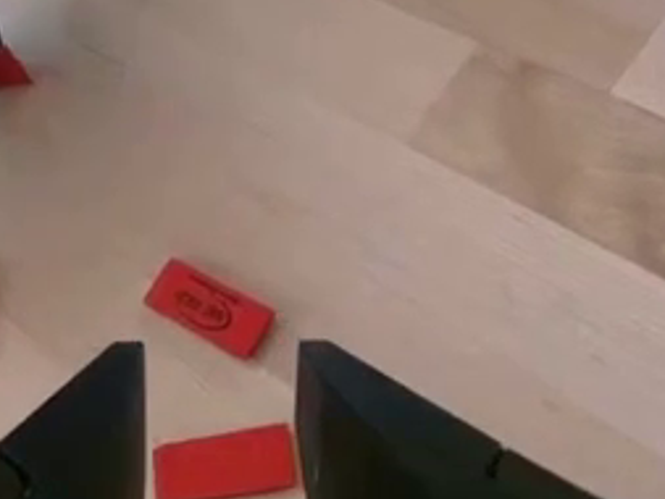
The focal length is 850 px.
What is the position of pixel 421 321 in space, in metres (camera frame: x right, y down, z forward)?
(0.027, 0.023, 0.291)

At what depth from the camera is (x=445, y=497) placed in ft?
0.229

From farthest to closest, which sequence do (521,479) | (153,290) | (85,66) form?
1. (85,66)
2. (153,290)
3. (521,479)

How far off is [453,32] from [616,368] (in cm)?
13.4

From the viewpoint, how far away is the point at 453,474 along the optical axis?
0.074m

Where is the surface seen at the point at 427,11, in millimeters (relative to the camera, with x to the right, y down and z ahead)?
(34, -90, 337)

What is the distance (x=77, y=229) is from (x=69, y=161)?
0.034 metres

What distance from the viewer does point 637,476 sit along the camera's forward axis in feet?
0.855

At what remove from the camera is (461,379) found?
281 millimetres

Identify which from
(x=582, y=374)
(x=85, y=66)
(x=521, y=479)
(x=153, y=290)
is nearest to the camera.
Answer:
(x=521, y=479)

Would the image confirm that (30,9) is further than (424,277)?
Yes

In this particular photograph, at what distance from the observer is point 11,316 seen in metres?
0.327

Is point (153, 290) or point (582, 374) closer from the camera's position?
point (582, 374)

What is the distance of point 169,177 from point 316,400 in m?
0.250

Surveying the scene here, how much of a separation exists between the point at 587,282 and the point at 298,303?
9.1cm

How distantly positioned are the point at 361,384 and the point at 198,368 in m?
0.215

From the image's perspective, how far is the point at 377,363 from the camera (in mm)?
289

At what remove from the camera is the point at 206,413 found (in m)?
0.294

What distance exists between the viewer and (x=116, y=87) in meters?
0.359

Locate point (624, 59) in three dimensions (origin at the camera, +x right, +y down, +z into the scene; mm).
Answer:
(95, -64, 312)

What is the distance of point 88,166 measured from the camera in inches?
13.66

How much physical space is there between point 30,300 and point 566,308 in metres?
0.195
